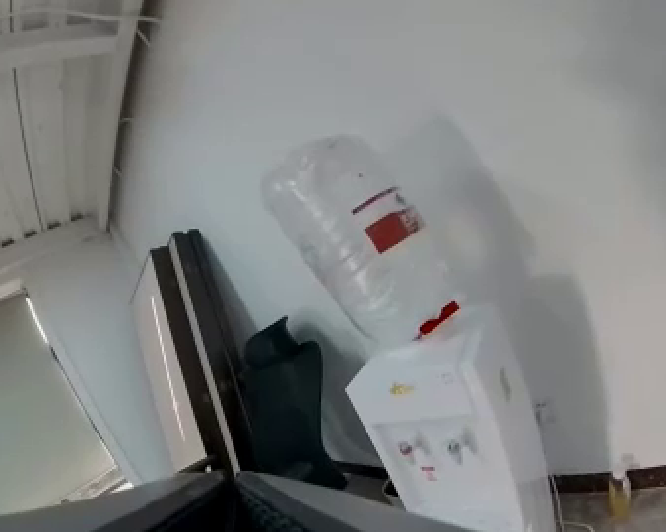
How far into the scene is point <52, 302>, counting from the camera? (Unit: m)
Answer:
1.73 m
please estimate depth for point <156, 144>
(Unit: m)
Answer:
1.56 m
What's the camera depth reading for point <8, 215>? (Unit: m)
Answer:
1.42 m
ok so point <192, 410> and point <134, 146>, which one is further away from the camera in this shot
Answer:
Point <134, 146>
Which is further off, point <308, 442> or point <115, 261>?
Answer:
Point <115, 261>
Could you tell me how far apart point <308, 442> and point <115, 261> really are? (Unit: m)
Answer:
2.37 m
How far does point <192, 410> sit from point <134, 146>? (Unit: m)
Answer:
1.75 m
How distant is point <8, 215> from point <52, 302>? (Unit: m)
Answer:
0.80 m
